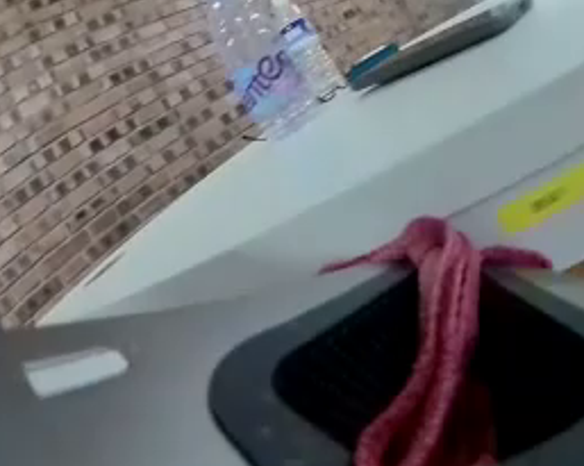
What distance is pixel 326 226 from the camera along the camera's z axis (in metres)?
0.146

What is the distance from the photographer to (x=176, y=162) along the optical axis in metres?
1.497

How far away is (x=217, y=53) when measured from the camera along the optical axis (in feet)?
5.018

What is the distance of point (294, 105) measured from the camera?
35.9cm

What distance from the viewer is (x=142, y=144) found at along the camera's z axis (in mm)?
1437

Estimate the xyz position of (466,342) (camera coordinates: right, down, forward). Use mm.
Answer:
(52, 39, 107)

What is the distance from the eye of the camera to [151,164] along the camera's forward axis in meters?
1.458

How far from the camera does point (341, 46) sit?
5.955ft

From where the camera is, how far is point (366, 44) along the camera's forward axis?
6.206 ft

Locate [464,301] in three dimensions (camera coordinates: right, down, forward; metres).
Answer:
(0.052, 0.025, 0.106)

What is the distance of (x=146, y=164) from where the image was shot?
1.450 meters

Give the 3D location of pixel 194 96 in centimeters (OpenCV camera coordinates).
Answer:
(-45.1, -54.7, 150.9)
